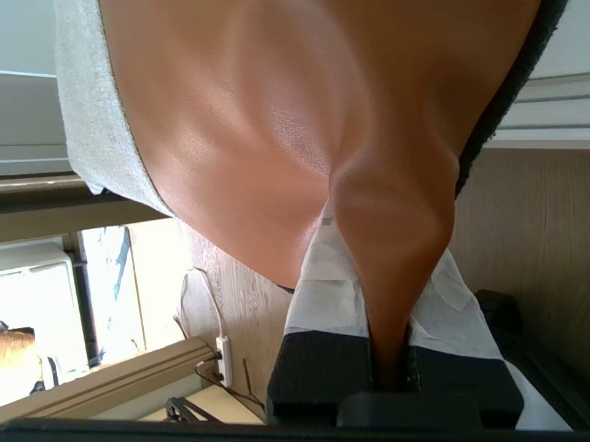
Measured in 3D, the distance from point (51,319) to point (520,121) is 4.1 m.
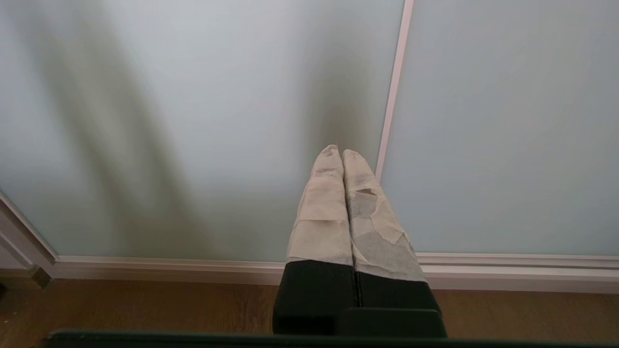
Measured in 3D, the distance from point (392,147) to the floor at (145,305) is 0.7 m.
